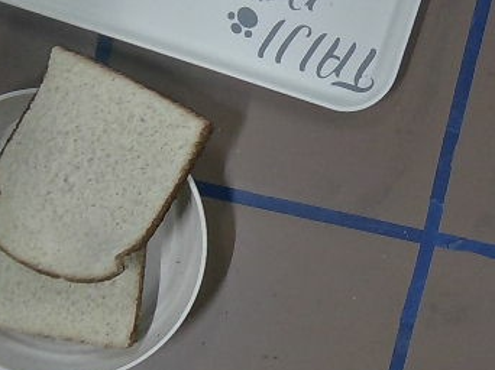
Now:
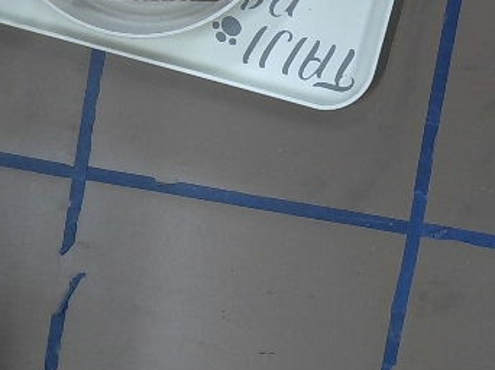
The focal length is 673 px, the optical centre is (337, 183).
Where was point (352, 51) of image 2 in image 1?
[373, 50]
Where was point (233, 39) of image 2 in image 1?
[249, 32]
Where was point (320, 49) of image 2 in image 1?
[340, 47]
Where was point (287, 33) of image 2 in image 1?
[306, 28]
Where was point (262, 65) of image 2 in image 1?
[278, 61]
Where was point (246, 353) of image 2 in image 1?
[249, 356]
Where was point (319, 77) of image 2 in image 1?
[337, 76]
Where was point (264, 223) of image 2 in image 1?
[273, 225]
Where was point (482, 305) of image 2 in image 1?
[493, 319]
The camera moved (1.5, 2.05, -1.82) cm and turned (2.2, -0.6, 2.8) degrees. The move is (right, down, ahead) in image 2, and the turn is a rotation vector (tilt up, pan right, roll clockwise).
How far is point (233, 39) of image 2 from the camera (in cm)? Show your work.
In image 1: (249, 32)
Lens distortion: small
Without the rotation = (249, 32) rotated by (-2.2, 0.6, -2.8) degrees = (250, 63)
Disparity in y = 63 − 39 = 24 px
Pixels from centre = 63 − 183 = -120 px
Depth = (focal length × move down − pixels from centre × move ahead) ÷ disparity = (673 × 2.05 − (-120) × (-1.82)) ÷ 24 = (1379.65 − 218.4) ÷ 24 = 1161.25 ÷ 24 = 48.4 cm
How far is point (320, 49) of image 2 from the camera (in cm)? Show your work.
In image 1: (340, 47)
Lens distortion: small
Without the rotation = (340, 47) rotated by (-2.2, 0.6, -2.8) degrees = (341, 74)
Disparity in y = 74 − 49 = 25 px
Pixels from centre = 74 − 183 = -109 px
Depth = (focal length × move down − pixels from centre × move ahead) ÷ disparity = (673 × 2.05 − (-109) × (-1.82)) ÷ 25 = (1379.65 − 198.38) ÷ 25 = 1181.27 ÷ 25 = 47.3 cm
